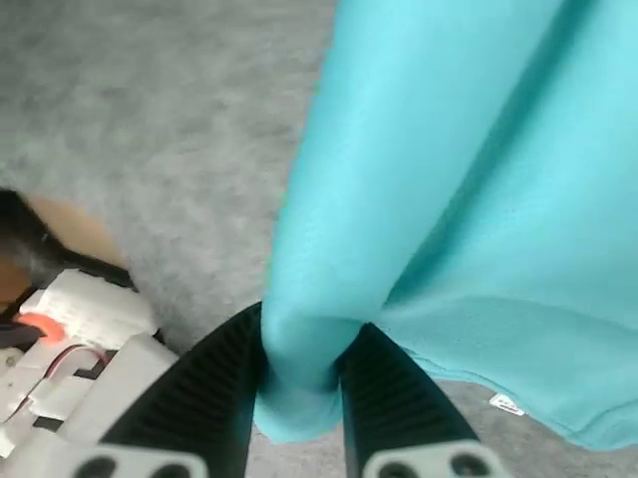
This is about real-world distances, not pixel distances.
[request] Checking: how far is the point at [24, 171] from the point at [140, 259]? A rough figure will do.
[reply] roughly 57 millimeters
[request] Checking: how far is the point at [153, 15] from the point at [202, 395]? A rough figure will do.
[reply] roughly 104 millimeters
[request] Checking: how far is the point at [152, 182] from the point at [226, 93]? A rough figure will do.
[reply] roughly 53 millimeters
[request] Please tell me the depth of the point at [232, 360] as seen from the camera. A rough figure will do.
[reply] I'd estimate 103 millimeters.
[request] Nearer to camera: the point at [153, 15], or the point at [24, 171]?
[reply] The nearer one is the point at [153, 15].
[request] Is the point at [152, 182] nearer to the camera than the point at [226, 93], or the other way round?
[reply] The point at [226, 93] is nearer.
[request] Of the point at [202, 395] and the point at [140, 259], which has the smaller depth?
[reply] The point at [202, 395], it seems.
